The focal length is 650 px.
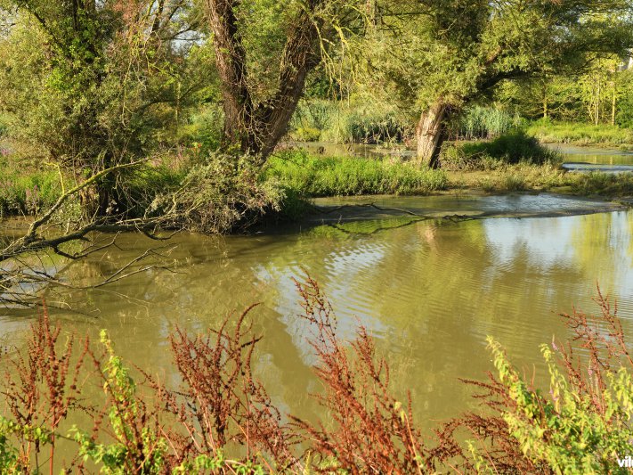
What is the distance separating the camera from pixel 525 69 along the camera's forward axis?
17.4m

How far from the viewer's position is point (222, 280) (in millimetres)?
9044

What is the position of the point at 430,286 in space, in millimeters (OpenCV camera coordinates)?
(1529, 657, 8659)

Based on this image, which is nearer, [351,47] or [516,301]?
[516,301]

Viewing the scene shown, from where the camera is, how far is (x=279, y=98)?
1212cm

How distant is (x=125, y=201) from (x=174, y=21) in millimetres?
3902

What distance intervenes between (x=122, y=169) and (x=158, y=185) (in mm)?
1011

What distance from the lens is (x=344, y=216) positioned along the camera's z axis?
1416 cm

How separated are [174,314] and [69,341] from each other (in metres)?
4.05

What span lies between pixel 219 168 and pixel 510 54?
400 inches

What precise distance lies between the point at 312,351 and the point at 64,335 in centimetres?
259

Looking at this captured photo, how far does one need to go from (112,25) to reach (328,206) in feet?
19.9

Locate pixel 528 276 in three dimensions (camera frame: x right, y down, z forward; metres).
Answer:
(3.04, 0.56, 9.24)

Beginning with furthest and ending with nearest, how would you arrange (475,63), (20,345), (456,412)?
(475,63) → (20,345) → (456,412)

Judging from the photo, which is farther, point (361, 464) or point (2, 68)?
point (2, 68)

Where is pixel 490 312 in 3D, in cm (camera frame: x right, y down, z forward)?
(204, 87, 753)

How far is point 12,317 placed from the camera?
717 centimetres

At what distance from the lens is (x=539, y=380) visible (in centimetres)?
558

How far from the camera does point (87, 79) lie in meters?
10.6

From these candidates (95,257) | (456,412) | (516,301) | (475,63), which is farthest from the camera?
(475,63)

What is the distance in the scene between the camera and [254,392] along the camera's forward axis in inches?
116

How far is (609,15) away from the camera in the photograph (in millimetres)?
19064

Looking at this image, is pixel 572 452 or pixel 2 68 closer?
pixel 572 452
